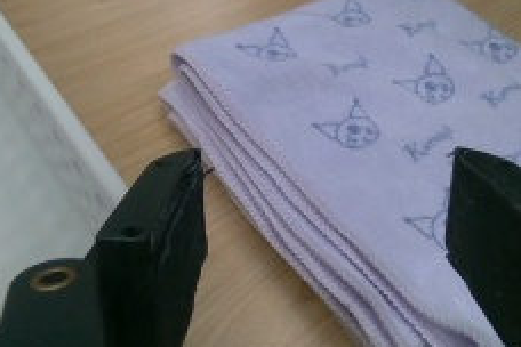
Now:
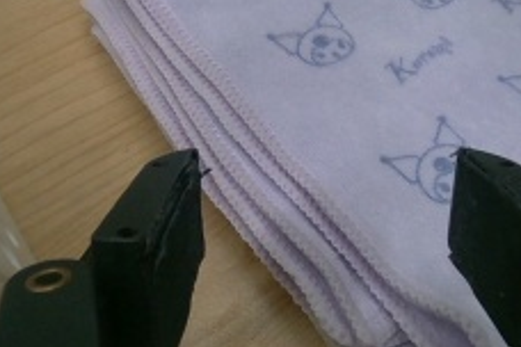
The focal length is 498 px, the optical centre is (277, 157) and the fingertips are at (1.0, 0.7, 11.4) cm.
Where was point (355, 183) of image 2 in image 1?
[387, 238]
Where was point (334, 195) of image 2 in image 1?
[373, 246]
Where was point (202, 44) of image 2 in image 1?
[264, 131]
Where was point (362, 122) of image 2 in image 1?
[388, 191]
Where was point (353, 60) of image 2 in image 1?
[378, 144]
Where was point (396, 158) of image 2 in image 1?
[416, 219]
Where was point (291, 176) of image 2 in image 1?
[339, 232]
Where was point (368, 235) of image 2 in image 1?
[400, 275]
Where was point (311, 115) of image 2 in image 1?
[351, 186]
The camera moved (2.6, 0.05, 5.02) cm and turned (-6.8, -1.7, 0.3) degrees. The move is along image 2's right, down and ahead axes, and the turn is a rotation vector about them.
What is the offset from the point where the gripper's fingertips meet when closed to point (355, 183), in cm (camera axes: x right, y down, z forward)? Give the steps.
In image 1: (387, 238)
Lens distortion: small
Without the rotation = (387, 238) rotated by (6.8, 1.7, -0.3) degrees = (401, 178)
Parallax in x = 401 − 355 = 46 px
Pixels from centre = 401 − 277 = 124 px
Depth = (focal length × move right − pixels from centre × move ahead) / parallax = (498 × 2.6 − 124 × 5.02) / 46 = (1294.8 − 622.48) / 46 = 672.32 / 46 = 14.6 cm
Right of the camera = (x − centre x) × depth / focal length = (355 − 277) × 14.6 / 498 = 2.3 cm
Down from the camera = (y − centre y) × depth / focal length = (183 − 157) × 14.6 / 498 = 0.8 cm
Offset = (right, down, depth) − fingertips = (2.3, 0.8, 14.6) − (1.0, 0.7, 11.4) = (1.3, 0.1, 3.2) cm
Between the fingers? no
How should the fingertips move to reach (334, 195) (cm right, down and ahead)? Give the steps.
In image 1: (373, 246)
Lens distortion: small
Without the rotation = (373, 246) rotated by (6.8, 1.7, -0.3) degrees = (387, 186)
Parallax in x = 387 − 334 = 53 px
Pixels from centre = 387 − 277 = 110 px
Depth = (focal length × move right − pixels from centre × move ahead) / parallax = (498 × 2.6 − 110 × 5.02) / 53 = (1294.8 − 552.2) / 53 = 742.6 / 53 = 14.0 cm
Right of the camera = (x − centre x) × depth / focal length = (334 − 277) × 14.0 / 498 = 1.6 cm
Down from the camera = (y − centre y) × depth / focal length = (195 − 157) × 14.0 / 498 = 1.1 cm
Offset = (right, down, depth) − fingertips = (1.6, 1.1, 14.0) − (1.0, 0.7, 11.4) = (0.6, 0.4, 2.6) cm
Between the fingers? no
